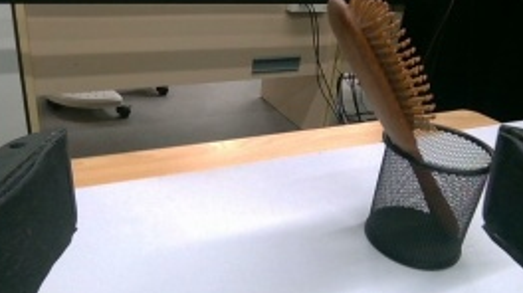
How far away from the viewer does the cup @ (409,232) sit? (in m)
0.352

So how long's the cup @ (409,232)? (in m)
0.123

How far from the camera would you say the wooden hairbrush @ (379,52) is? (in m)
0.293

